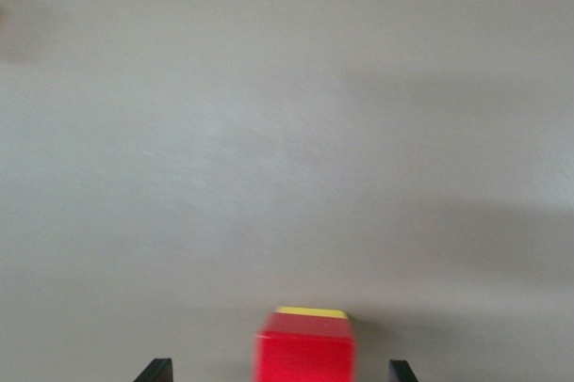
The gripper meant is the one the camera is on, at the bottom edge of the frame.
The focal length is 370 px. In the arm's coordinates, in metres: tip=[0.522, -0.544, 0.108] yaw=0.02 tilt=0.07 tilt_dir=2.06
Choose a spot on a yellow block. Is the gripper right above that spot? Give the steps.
Yellow block: pixel (298, 310)
Spot straight below the gripper: (286, 347)
Error right in the image ~ 0.002 m
Error up in the image ~ 0.001 m
Image right, in the arm's axes = (cos(yaw), sin(yaw)) = (cos(0.02), sin(0.02)) = (1.000, 0.020)
Image up, in the arm's axes = (-sin(yaw), cos(yaw)) = (-0.020, 1.000)
Move = error right * image right + error up * image up = 0.002 * (1.000, 0.020) + 0.001 * (-0.020, 1.000) = (0.002, 0.001) m
New position = tip + move = (0.522, -0.544) + (0.002, 0.001) = (0.524, -0.543) m
Distance to move = sqrt(0.002**2 + 0.001**2) = 0.002 m
Lined up (within 0.02 m)? 0.002 < 0.02, so yes
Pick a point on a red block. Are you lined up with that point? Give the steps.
Red block: pixel (304, 352)
Spot straight below the gripper: (286, 347)
Error right in the image ~ 0.010 m
Error up in the image ~ -0.002 m
Image right, in the arm's axes = (cos(yaw), sin(yaw)) = (cos(0.02), sin(0.02)) = (1.000, 0.020)
Image up, in the arm's axes = (-sin(yaw), cos(yaw)) = (-0.020, 1.000)
Move = error right * image right + error up * image up = 0.010 * (1.000, 0.020) + (-0.002) * (-0.020, 1.000) = (0.010, -0.002) m
New position = tip + move = (0.522, -0.544) + (0.010, -0.002) = (0.532, -0.546) m
Distance to move = sqrt(0.010**2 + (-0.002)**2) = 0.010 m
Lined up (within 0.02 m)? 0.010 < 0.02, so yes
